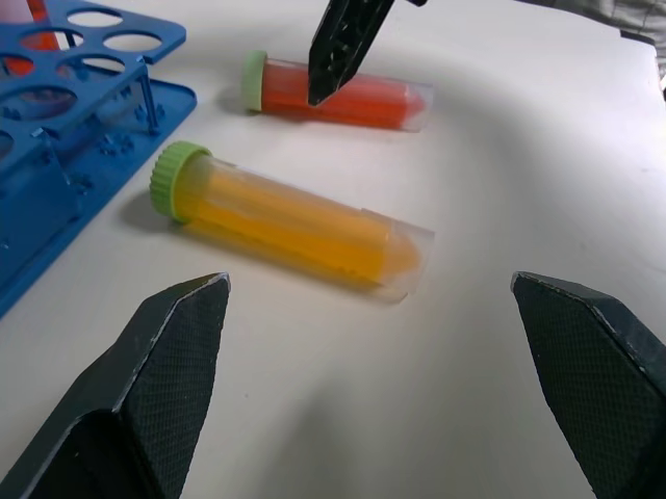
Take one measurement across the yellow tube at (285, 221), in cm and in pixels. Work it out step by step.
Physical span ≈ 12.1 cm
Edge pixels: (153, 173), (421, 271)
Span in the image = √((421 - 153)² + (271 - 173)²) = 285 px
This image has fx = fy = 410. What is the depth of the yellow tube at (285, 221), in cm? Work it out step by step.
Distance = focal length · physical span / span in the image = 410 · 12.1 / 285 = 17.4 cm
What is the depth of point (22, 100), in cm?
16.7
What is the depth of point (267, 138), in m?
0.238
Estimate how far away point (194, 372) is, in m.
0.077
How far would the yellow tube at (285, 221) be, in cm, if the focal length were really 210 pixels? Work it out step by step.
Distance = focal length · physical span / span in the image = 210 · 12.1 / 285 = 8.9 cm
